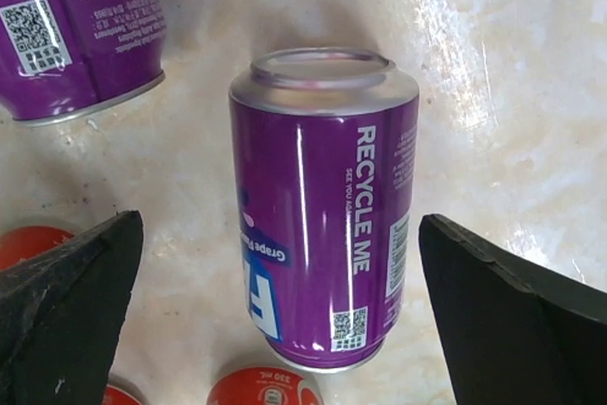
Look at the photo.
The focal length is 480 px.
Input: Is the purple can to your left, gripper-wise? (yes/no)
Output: no
